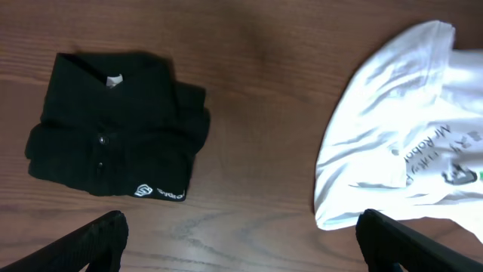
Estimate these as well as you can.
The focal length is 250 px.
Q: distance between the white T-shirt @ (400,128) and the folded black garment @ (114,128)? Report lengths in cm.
45.3
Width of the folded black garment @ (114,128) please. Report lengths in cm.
22.8
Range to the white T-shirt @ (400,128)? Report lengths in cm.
41.7
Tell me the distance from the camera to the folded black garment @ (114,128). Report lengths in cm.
33.3
